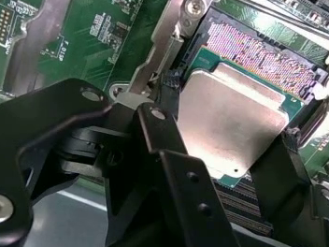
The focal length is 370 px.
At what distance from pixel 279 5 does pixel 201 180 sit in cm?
9.3

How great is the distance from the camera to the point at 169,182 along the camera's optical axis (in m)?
0.083

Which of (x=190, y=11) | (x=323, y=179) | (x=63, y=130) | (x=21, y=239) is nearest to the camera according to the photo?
(x=21, y=239)

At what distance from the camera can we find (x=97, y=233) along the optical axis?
0.188 metres

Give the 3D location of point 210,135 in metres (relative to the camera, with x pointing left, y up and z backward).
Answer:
(-0.019, -0.005, -0.147)

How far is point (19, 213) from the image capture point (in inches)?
2.61

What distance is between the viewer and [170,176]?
0.278ft

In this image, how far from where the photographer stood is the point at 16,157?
78mm

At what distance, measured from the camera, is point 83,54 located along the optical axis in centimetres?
16.5

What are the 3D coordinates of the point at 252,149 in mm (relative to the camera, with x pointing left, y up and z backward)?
(-36, -10, -149)

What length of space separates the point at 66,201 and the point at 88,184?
0.55 inches

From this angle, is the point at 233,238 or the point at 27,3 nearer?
the point at 233,238

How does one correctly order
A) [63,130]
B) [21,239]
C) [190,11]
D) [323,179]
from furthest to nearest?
[323,179] > [190,11] > [63,130] > [21,239]

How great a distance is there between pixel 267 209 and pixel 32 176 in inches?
3.28

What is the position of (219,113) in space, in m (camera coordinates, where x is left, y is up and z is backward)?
(-0.021, 0.004, -0.143)

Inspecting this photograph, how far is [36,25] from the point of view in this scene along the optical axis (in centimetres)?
10.1

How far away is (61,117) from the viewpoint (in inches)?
3.71

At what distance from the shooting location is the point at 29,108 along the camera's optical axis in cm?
9.3

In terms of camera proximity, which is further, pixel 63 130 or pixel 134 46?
pixel 134 46

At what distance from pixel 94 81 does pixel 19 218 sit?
112 mm

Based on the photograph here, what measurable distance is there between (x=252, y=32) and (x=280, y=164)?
55 mm

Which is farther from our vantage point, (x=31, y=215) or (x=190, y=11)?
(x=190, y=11)

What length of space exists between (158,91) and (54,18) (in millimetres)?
53
